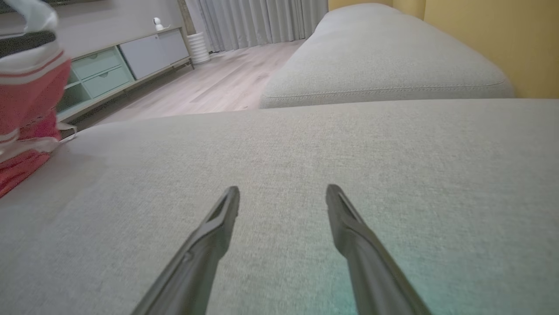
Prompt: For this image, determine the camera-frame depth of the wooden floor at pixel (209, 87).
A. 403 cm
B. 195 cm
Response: B

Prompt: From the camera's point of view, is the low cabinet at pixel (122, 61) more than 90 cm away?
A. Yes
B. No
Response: A

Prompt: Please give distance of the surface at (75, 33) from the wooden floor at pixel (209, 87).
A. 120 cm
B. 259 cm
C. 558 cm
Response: A

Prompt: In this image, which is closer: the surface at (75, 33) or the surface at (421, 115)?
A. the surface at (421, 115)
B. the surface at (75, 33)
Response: A

